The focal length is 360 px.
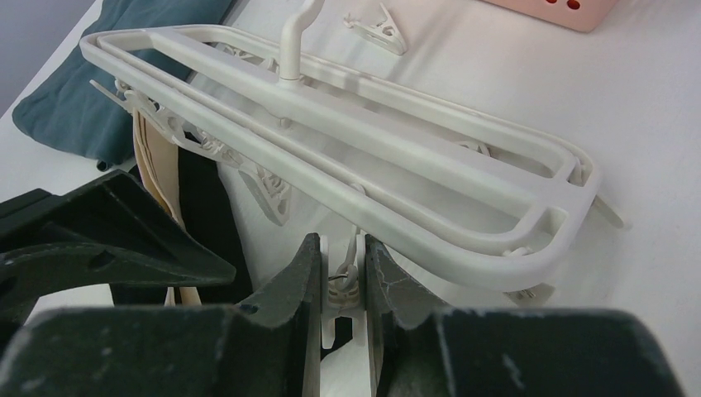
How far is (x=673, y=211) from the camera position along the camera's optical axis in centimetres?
19.1

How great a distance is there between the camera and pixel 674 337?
0.573ft

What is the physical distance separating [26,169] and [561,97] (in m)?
0.558

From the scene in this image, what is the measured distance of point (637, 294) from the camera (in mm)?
185

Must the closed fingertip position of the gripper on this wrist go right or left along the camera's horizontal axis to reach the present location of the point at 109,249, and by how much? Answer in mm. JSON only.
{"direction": "left", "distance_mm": 89}

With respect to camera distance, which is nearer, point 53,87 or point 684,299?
point 684,299

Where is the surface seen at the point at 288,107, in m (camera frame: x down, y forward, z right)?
(-0.049, 0.192, -0.032)

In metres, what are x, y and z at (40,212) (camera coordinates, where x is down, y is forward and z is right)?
(0.004, 0.119, -0.104)

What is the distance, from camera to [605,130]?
0.708 ft

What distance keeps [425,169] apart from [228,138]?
3.75 inches

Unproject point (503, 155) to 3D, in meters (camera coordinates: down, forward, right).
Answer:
(-0.029, 0.233, 0.101)

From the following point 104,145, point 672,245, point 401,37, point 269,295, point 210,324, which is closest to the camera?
point 210,324

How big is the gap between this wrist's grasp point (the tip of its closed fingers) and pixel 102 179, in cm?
11.2

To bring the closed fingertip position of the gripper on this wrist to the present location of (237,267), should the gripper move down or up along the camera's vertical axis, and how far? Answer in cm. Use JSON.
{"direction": "down", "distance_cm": 3.3}

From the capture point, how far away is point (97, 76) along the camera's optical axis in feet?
1.258

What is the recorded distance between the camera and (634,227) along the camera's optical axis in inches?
7.67

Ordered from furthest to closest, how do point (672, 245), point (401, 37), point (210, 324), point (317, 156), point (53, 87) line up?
point (53, 87), point (401, 37), point (672, 245), point (317, 156), point (210, 324)

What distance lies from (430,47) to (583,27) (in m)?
0.102

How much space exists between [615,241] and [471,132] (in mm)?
101

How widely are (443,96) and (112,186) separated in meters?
0.215

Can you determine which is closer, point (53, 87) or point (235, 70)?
point (235, 70)

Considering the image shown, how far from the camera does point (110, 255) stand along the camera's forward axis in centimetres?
13.4

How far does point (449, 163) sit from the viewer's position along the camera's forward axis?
156 mm

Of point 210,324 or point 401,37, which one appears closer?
point 210,324

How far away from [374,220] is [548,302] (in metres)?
0.132

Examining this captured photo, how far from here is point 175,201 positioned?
0.945 feet

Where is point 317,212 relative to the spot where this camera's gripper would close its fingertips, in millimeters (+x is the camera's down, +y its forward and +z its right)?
(-7, 117, -22)
